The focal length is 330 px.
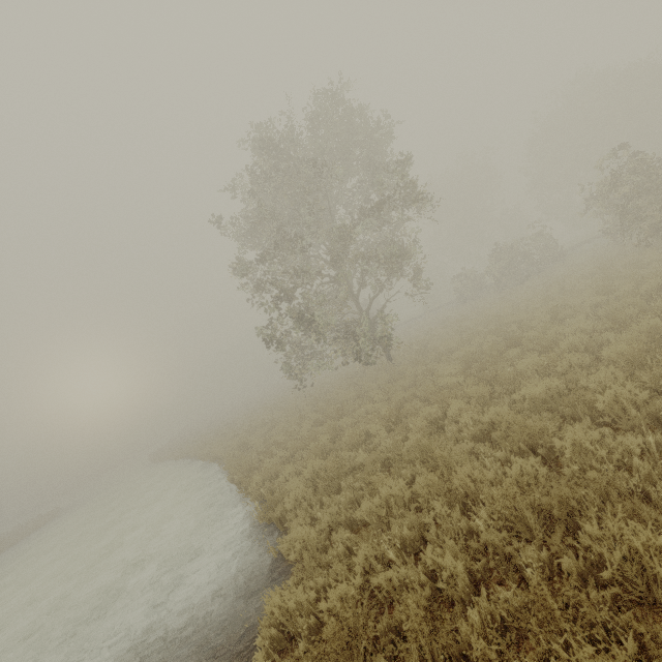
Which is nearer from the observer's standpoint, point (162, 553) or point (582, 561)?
point (582, 561)

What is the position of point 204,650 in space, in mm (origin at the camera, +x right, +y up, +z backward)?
(-1890, -4760, -4938)

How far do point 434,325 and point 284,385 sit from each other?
2260cm

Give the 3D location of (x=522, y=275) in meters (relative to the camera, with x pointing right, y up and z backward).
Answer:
(14.89, 4.29, -25.69)

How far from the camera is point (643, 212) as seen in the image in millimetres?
14188

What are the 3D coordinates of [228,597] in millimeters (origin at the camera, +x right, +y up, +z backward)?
(-1853, -4797, -5961)

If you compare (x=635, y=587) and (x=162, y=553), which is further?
(x=162, y=553)

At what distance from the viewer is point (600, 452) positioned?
4.13 metres

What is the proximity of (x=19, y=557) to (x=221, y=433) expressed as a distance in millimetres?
14136

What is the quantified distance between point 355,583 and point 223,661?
7.78 ft

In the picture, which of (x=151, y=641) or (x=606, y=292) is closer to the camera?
(x=151, y=641)

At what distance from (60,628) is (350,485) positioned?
8579mm

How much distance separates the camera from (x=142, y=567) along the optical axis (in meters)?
9.69

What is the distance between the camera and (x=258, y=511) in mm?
8188

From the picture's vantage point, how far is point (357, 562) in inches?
171

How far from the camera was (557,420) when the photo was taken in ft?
18.0

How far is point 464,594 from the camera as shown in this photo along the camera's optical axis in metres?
3.53

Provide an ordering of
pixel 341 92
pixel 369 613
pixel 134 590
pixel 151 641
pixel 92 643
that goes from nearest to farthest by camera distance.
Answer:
pixel 369 613
pixel 151 641
pixel 92 643
pixel 134 590
pixel 341 92

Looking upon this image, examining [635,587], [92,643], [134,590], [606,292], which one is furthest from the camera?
[606,292]

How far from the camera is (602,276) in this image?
13375 millimetres
